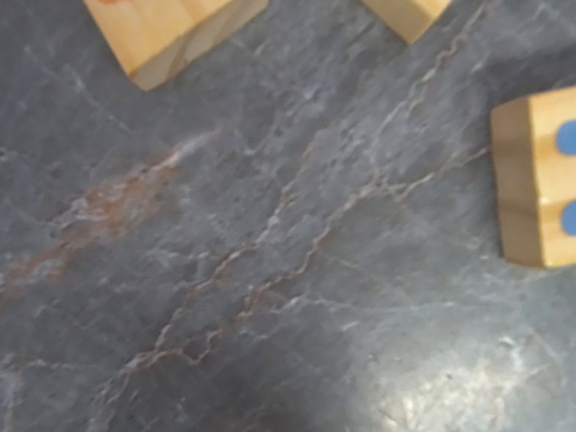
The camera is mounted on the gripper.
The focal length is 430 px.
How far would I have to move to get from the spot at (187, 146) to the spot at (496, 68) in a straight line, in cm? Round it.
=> Roughly 6 cm
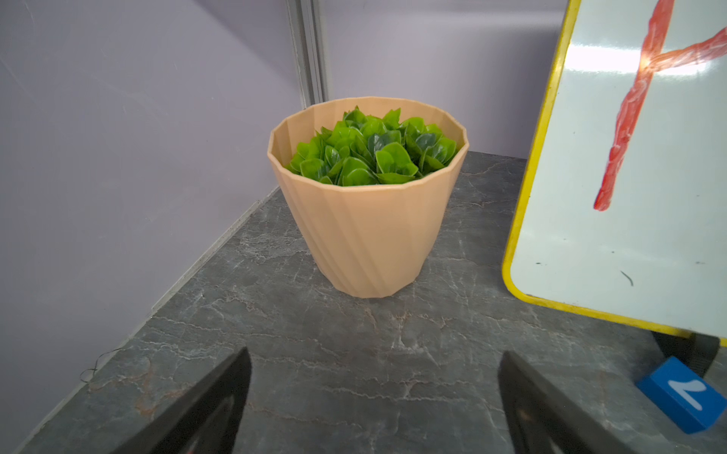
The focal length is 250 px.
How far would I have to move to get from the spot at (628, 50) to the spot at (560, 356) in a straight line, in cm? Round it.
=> Roughly 19 cm
